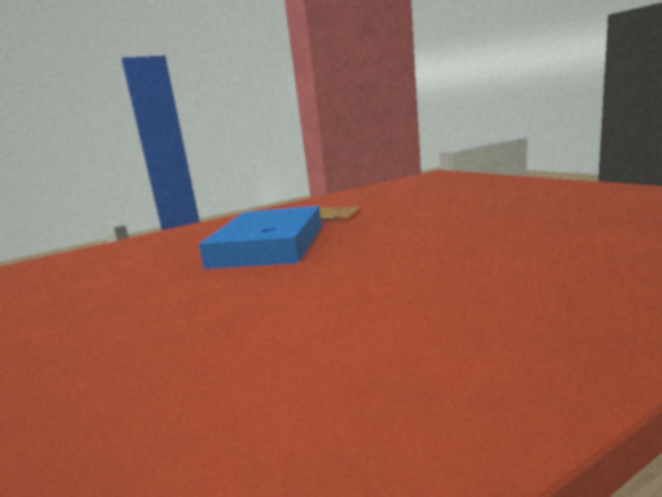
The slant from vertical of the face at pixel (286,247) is 0°.
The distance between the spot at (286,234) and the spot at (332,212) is 18 centimetres.
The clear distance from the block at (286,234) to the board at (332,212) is 2 centimetres.
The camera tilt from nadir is 73°.
